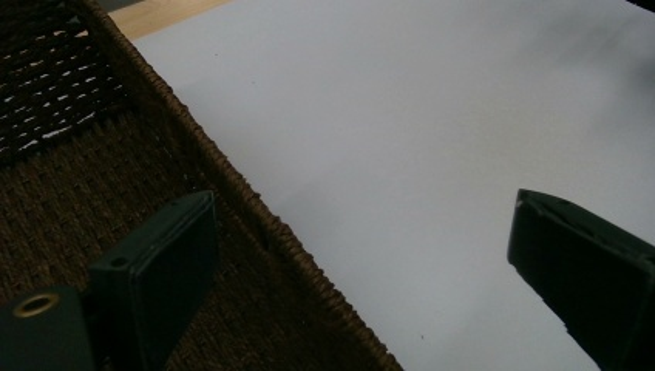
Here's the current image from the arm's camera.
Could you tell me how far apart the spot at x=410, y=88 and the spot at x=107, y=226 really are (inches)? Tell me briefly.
It's about 11.7 inches.
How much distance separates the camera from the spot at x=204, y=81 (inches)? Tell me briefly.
Depth: 13.0 inches.
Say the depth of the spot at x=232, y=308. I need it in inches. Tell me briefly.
8.6 inches, roughly.
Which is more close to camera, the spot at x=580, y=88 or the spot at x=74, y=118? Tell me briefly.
The spot at x=74, y=118 is nearer the lens.
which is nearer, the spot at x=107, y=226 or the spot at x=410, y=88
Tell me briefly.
The spot at x=107, y=226 is closer to the camera.
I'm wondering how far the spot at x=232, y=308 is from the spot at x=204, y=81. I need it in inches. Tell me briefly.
Just about 8.8 inches.
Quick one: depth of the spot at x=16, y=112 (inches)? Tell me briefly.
The camera is 9.6 inches from the spot at x=16, y=112.
